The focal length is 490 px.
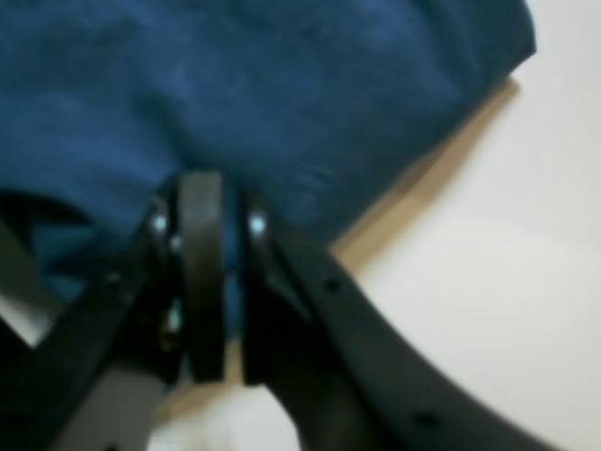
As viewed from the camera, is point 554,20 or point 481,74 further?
point 554,20

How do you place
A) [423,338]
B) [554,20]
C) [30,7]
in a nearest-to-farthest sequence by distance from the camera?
[30,7], [423,338], [554,20]

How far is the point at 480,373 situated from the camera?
0.198 metres

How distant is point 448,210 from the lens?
20.8 cm

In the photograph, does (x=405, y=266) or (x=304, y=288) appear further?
(x=405, y=266)

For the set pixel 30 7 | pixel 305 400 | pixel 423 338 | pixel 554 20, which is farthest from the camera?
pixel 554 20

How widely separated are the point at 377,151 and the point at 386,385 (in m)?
0.118

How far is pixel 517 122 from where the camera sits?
22.0cm

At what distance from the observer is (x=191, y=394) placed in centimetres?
17.6

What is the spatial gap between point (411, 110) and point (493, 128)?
2.41 inches

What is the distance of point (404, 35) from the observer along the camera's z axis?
174 millimetres

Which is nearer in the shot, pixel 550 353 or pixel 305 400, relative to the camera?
pixel 305 400

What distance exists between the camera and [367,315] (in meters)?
0.077

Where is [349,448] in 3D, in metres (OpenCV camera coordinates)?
(0.006, 0.030, 0.067)

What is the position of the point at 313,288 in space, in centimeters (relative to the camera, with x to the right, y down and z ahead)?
(0.2, 1.1, 8.3)

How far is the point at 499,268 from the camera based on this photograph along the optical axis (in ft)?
0.681

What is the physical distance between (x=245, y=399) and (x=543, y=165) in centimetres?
15.2

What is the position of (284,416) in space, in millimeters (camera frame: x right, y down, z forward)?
(-6, 71, 180)

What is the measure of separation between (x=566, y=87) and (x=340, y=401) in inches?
8.11

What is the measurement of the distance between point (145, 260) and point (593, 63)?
0.220m

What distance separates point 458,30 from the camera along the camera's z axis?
178 millimetres

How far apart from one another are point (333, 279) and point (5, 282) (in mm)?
143

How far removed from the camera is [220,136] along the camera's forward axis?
160 millimetres
